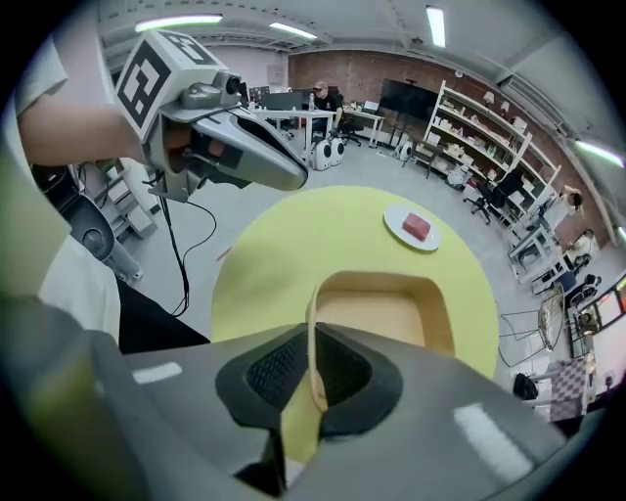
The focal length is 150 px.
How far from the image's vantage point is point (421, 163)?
109.70 inches

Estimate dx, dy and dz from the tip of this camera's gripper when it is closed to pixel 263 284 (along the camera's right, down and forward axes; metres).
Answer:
(-0.073, -0.002, 0.120)

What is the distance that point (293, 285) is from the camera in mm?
229

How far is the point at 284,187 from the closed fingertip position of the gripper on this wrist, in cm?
12.0

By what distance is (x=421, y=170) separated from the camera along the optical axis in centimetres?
249.8

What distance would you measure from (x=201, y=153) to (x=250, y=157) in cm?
4.4

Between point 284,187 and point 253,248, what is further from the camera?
point 253,248

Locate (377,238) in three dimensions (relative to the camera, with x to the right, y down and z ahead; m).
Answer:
(0.131, -0.030, 0.291)

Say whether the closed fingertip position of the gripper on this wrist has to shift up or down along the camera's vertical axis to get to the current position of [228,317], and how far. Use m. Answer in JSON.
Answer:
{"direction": "down", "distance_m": 0.044}

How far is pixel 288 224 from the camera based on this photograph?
0.303 metres

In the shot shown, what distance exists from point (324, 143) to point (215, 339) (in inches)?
87.81

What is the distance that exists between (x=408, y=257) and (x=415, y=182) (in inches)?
105.98

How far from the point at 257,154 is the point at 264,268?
0.181 m

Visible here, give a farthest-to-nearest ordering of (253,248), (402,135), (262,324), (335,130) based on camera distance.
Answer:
(402,135), (335,130), (253,248), (262,324)

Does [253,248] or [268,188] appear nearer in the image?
[253,248]

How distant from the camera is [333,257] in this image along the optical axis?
0.853 ft

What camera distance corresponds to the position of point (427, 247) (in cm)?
27.0

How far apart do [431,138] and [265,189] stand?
3516 millimetres

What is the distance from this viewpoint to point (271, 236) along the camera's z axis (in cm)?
28.3

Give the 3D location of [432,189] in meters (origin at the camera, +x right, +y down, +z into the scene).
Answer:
(2.082, -1.106, 2.048)

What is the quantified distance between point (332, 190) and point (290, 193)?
1410mm

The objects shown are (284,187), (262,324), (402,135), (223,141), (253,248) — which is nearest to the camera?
(223,141)

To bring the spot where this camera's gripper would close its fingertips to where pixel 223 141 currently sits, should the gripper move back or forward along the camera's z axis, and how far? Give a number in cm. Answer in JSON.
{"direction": "back", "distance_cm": 2.0}

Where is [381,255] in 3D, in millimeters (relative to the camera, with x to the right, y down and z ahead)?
(130, 6, 265)

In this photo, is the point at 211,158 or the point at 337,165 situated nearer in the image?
the point at 211,158

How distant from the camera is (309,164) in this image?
6.659ft

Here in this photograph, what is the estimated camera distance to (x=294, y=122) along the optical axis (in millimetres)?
3615
